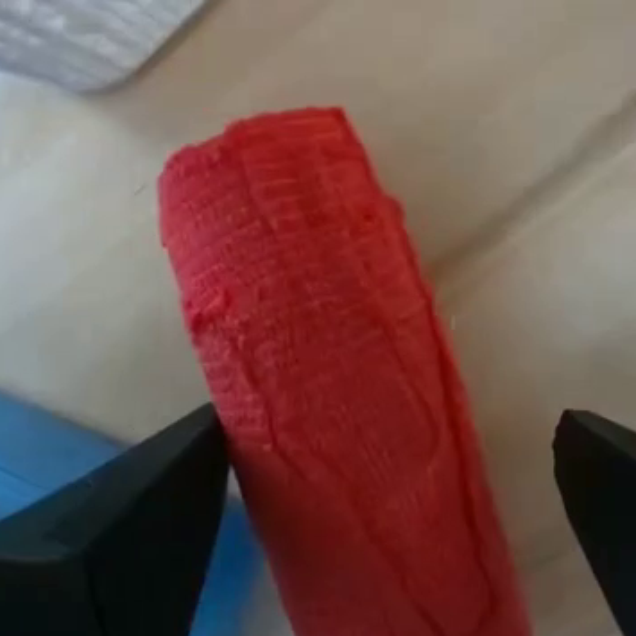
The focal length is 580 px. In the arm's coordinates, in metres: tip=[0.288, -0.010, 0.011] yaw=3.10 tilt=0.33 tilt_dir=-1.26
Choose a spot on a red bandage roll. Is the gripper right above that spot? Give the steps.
Red bandage roll: at (319, 359)
Where the gripper would land: (393, 429)
Offset right in the image ≈ -0.010 m
Offset up in the image ≈ 0.016 m
Image right, in the arm's axes = (cos(yaw), sin(yaw)) = (cos(3.10), sin(3.10)) = (-0.999, 0.042)
Image up, in the arm's axes = (-sin(yaw), cos(yaw)) = (-0.042, -0.999)
Move = offset right × image right + offset up × image up = -0.010 × (-0.999, 0.042) + 0.016 × (-0.042, -0.999) = (0.009, -0.016) m
New position = tip + move = (0.288, -0.010) + (0.009, -0.016) = (0.297, -0.026) m
Distance to move = √(0.009² + (-0.016)²) = 0.018 m
Lined up (within 0.02 m)? 0.018 < 0.02, so yes
